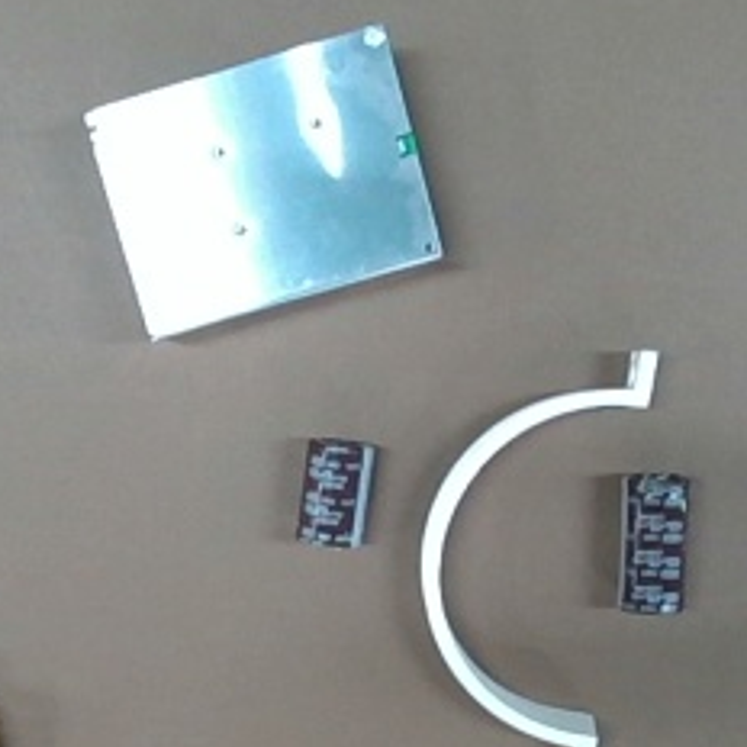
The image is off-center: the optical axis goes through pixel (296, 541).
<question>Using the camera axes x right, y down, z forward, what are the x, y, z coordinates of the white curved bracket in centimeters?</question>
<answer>(12.5, 8.6, 57.7)</answer>
